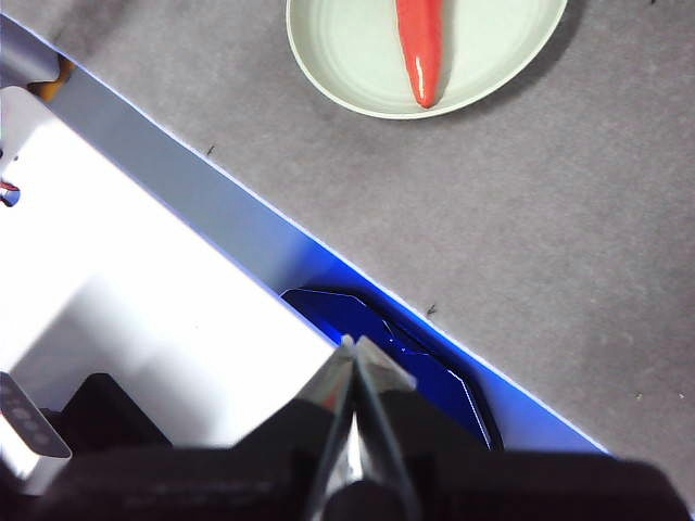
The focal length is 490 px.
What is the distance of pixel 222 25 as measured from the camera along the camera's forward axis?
1.347ft

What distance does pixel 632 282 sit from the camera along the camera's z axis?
0.958ft

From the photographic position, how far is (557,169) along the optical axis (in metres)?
0.32

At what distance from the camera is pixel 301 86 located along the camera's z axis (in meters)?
0.38

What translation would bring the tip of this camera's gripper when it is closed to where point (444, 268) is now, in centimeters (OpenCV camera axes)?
(5.9, -1.9, 19.1)

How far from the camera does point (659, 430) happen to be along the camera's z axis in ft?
0.90

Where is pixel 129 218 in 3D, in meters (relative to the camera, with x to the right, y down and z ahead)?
(-0.188, -0.033, 0.409)

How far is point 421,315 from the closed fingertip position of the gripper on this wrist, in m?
0.20

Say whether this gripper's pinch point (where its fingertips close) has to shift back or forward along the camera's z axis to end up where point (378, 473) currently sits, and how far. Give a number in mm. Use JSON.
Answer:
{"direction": "back", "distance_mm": 39}

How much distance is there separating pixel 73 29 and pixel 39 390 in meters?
0.33

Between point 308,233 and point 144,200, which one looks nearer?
point 308,233

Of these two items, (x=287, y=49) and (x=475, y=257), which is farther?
(x=287, y=49)

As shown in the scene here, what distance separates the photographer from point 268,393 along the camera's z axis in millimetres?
349

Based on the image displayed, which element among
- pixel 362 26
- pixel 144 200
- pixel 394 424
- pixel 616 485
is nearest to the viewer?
pixel 616 485

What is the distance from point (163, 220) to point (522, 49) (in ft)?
0.97

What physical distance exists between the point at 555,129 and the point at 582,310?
11.9 cm

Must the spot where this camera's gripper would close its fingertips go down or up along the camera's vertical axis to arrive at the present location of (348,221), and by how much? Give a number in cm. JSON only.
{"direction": "up", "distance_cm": 5.2}

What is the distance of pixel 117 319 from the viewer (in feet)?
1.31

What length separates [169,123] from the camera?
1.331 ft

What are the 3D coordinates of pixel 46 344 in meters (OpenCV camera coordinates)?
(-0.262, 0.072, 0.415)

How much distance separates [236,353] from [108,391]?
0.12 meters

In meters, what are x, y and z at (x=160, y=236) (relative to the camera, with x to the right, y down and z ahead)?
(-0.158, -0.018, 0.396)

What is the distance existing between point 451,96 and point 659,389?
22.3cm

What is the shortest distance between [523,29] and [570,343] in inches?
8.23

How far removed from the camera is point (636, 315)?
288 mm

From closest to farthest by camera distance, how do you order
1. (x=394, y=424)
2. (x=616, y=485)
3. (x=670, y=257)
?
1. (x=616, y=485)
2. (x=394, y=424)
3. (x=670, y=257)

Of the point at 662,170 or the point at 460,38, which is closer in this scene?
the point at 662,170
